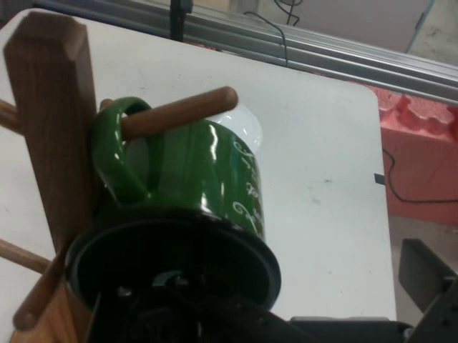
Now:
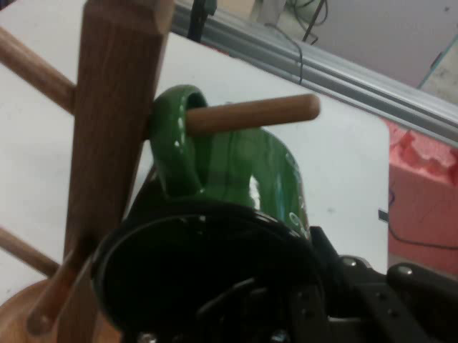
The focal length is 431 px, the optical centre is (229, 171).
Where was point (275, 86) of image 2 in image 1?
[260, 72]
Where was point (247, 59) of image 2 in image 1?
[232, 50]
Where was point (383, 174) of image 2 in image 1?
[375, 140]
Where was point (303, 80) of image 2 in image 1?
[289, 61]
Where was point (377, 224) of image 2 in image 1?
[374, 189]
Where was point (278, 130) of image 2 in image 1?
[268, 113]
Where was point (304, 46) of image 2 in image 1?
[286, 28]
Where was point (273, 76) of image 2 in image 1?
[257, 63]
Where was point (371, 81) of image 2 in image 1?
[356, 51]
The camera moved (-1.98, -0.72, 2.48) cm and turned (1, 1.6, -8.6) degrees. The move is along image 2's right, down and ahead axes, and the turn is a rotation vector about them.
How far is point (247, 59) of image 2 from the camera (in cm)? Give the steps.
Match in image 1: (232, 50)
Lens distortion: small
Corrected for the turn = (232, 50) rotated by (-1, -1.6, 8.6) degrees = (237, 59)
Disparity in x = 237 - 247 = -10 px
Pixels from centre = 237 - 229 = 8 px
Depth = (focal length · move right - pixels from centre · move ahead) / disparity = (431 · (-1.98) - 8 · 2.48) / (-10) = (-853.38 - 19.84) / (-10) = -873.22 / (-10) = 87.3 cm
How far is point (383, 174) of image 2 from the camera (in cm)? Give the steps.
Match in image 1: (375, 140)
Lens distortion: small
Corrected for the turn = (375, 140) rotated by (-1, -1.6, 8.6) degrees = (364, 169)
Disparity in x = 364 - 383 = -19 px
Pixels from centre = 364 - 229 = 135 px
Depth = (focal length · move right - pixels from centre · move ahead) / disparity = (431 · (-1.98) - 135 · 2.48) / (-19) = (-853.38 - 334.8) / (-19) = -1188.18 / (-19) = 62.5 cm
